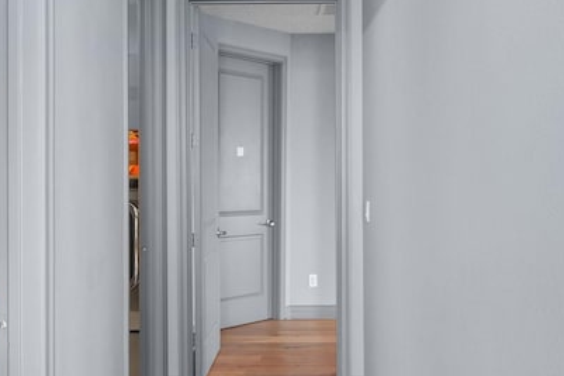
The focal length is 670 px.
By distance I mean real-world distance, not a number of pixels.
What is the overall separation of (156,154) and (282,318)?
2.64 metres

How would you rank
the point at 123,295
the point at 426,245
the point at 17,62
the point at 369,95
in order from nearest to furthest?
the point at 17,62
the point at 426,245
the point at 123,295
the point at 369,95

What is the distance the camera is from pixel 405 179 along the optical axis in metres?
2.58

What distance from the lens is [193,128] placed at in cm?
383

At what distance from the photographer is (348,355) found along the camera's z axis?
12.5 feet

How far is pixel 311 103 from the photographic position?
5910 mm

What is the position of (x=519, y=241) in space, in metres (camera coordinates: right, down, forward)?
(0.50, 0.11, 1.43)

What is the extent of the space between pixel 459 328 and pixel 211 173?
8.74 feet

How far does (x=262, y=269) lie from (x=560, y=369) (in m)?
4.54

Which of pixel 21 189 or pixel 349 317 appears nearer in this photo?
pixel 21 189

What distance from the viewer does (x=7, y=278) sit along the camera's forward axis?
1774 millimetres

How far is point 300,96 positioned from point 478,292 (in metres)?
4.34

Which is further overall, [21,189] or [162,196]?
[162,196]

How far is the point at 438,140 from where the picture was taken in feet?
6.90

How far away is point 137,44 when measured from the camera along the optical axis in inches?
166

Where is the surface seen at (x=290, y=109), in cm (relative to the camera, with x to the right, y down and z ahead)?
(7, -68, 586)

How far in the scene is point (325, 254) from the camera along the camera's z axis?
19.4ft

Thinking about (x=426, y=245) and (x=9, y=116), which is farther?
(x=426, y=245)

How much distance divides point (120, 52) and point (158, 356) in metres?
1.75

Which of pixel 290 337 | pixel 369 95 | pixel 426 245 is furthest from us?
pixel 290 337

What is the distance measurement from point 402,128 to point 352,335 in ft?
5.13

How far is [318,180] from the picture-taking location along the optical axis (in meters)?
5.90

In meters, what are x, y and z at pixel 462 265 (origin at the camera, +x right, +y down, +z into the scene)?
(0.49, 0.21, 1.85)
